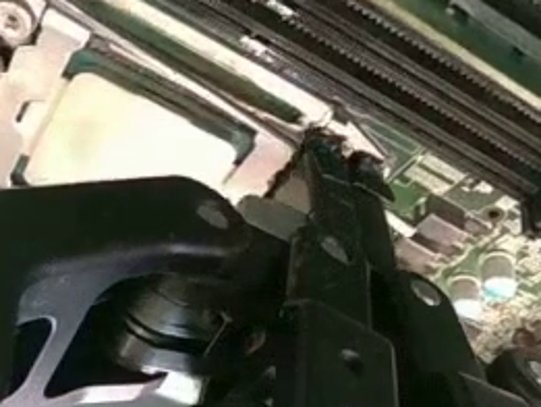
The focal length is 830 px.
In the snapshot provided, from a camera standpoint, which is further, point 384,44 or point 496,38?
point 384,44

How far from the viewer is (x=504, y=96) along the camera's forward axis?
6.54 inches

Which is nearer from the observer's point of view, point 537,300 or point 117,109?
point 117,109

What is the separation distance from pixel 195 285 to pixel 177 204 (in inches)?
0.46

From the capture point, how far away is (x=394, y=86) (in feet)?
0.552

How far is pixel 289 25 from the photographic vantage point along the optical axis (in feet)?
0.527

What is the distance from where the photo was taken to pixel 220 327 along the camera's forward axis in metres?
0.111

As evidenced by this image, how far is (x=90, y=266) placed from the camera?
0.305 ft

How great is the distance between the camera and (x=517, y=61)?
12.9cm

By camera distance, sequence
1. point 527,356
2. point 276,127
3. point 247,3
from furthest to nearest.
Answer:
point 276,127
point 247,3
point 527,356

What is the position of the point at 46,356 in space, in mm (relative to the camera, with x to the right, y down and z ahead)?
(-26, 18, 94)

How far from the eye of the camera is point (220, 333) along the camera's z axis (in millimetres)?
111

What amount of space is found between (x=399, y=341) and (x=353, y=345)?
21 millimetres

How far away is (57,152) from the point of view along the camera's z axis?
0.186 meters

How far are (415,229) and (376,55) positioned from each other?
0.050m

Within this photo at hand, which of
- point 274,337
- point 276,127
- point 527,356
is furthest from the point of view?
point 276,127

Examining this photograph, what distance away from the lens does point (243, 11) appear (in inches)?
6.19

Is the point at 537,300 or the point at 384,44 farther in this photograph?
the point at 537,300

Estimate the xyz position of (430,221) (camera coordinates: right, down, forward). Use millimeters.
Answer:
(36, 4, 188)

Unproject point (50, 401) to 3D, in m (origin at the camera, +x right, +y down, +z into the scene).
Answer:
(-0.026, 0.024, 0.097)

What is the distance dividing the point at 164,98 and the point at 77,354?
8.0cm

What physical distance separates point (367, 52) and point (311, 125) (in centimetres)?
2.4

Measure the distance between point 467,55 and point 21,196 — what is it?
0.214 ft
